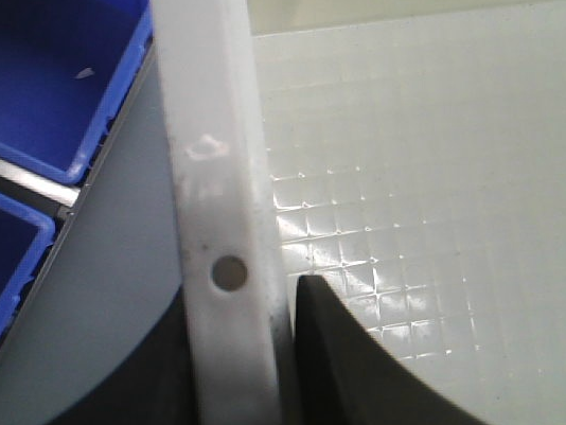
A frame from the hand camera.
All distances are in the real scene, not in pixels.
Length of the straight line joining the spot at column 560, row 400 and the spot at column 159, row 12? 0.326 m
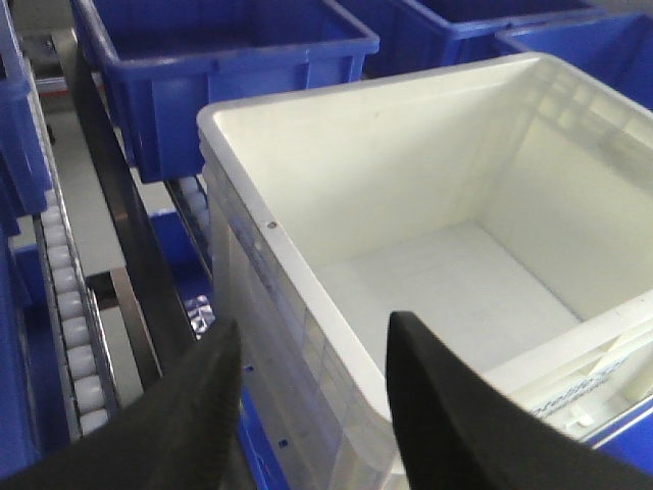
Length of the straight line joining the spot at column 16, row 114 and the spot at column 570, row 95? 0.542 m
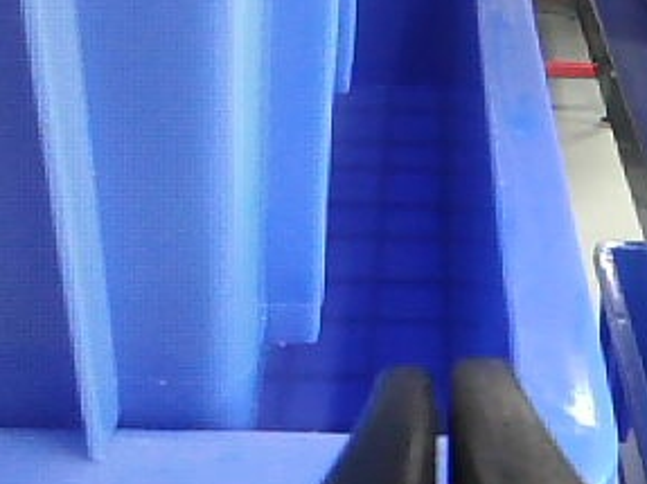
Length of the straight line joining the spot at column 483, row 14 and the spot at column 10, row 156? 0.181 m
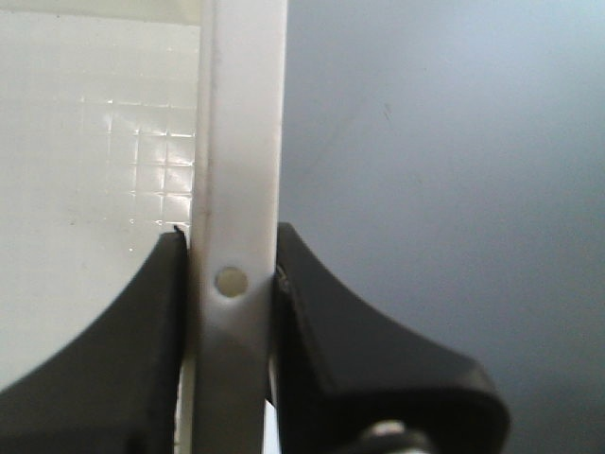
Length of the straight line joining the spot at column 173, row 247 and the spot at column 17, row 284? 0.243 m
